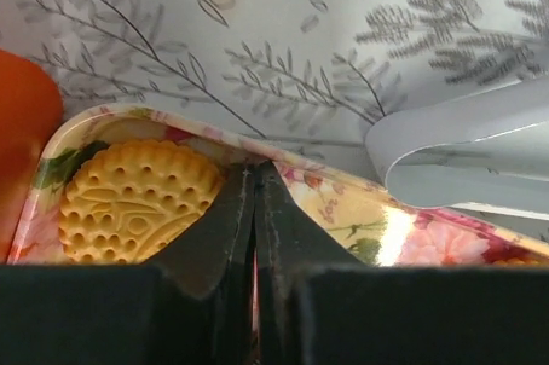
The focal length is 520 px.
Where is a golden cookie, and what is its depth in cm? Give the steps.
Position in the image: (140, 191)
Edges: (65, 253), (191, 150)
Size in the image = √((191 − 65)² + (253 − 150)²) = 163 px
Real size ≈ 4.5 cm
Depth = focal length × real size ÷ size in the image = 520 × 4.5 ÷ 163 = 14.4 cm
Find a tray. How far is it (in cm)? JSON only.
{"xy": [393, 233], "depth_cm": 16.2}
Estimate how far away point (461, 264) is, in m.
0.169
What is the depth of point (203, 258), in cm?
7.9
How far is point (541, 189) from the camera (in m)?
0.162
